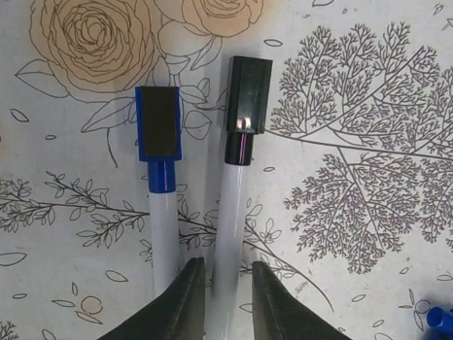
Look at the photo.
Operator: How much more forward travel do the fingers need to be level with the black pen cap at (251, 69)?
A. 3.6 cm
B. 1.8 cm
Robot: A. 3.6 cm
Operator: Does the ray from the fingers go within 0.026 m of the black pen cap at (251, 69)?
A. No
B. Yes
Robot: A. No
